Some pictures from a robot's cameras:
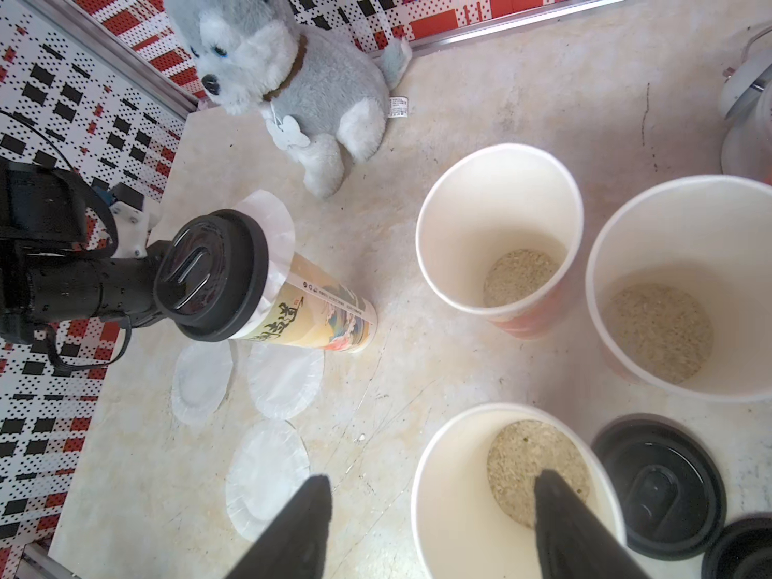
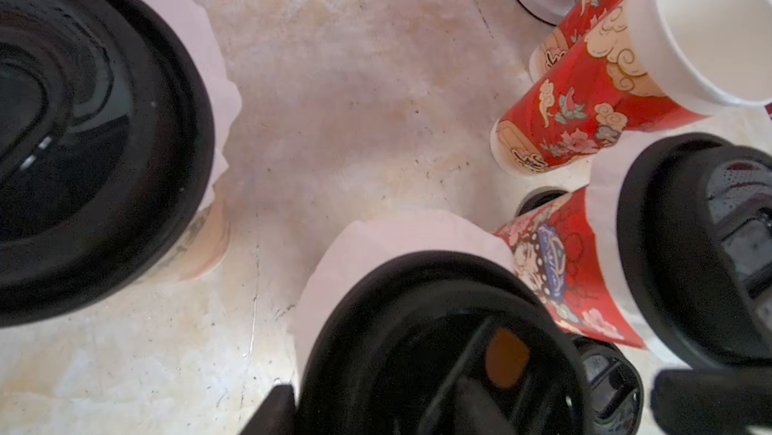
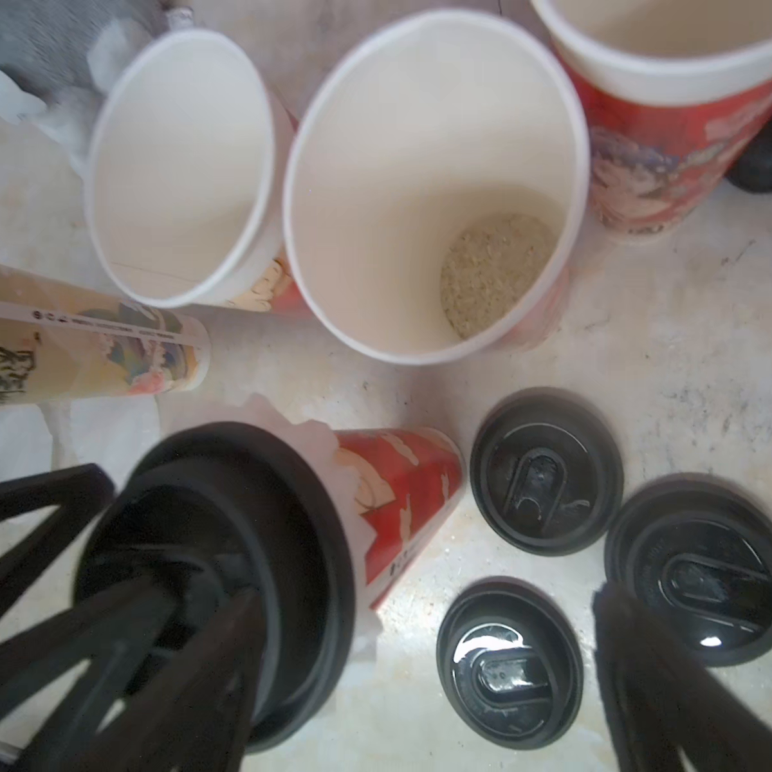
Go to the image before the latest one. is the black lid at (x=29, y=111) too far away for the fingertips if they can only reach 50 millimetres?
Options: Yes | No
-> Yes
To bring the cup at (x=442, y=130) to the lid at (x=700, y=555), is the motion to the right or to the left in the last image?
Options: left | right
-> right
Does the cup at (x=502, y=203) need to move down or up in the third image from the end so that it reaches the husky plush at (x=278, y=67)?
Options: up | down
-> up
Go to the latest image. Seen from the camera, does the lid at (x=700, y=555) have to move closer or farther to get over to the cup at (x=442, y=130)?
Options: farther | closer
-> closer
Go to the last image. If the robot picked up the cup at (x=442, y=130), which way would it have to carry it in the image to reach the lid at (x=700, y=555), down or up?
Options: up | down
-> down
